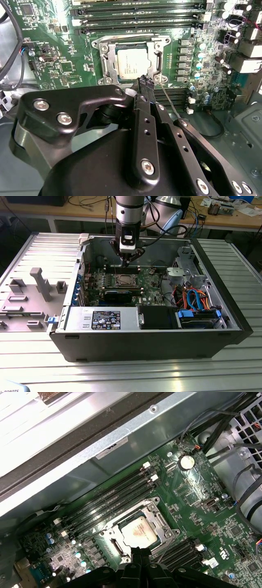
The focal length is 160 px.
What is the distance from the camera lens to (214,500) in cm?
22.5

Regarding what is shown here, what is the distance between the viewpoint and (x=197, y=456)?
239 mm

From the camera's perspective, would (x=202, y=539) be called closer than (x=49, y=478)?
No

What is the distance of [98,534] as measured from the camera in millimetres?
239

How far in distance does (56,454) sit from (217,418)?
257 millimetres

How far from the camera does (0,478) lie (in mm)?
91

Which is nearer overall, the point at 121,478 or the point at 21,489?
the point at 21,489

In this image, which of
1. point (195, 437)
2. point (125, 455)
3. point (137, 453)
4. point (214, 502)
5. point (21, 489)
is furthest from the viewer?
point (195, 437)

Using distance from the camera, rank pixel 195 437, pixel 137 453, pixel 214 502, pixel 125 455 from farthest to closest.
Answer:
pixel 195 437, pixel 214 502, pixel 137 453, pixel 125 455

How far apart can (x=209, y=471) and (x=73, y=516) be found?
0.691ft

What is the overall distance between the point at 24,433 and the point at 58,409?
2.73 inches

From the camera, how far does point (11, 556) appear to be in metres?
0.187

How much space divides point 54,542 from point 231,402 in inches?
13.02

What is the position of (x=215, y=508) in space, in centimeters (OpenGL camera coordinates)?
(12.2, -2.7, -23.1)

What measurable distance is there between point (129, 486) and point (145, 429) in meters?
0.110

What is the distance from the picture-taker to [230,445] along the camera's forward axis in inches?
9.87

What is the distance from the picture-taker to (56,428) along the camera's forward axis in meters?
0.269

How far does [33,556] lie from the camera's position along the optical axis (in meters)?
0.230

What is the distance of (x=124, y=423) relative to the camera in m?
0.092

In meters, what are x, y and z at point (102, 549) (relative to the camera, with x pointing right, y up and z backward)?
(-0.042, -0.088, -0.238)

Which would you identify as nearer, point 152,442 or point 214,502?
point 152,442

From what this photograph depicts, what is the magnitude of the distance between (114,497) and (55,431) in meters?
0.153

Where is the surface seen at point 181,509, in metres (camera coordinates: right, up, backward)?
(0.074, -0.028, -0.237)
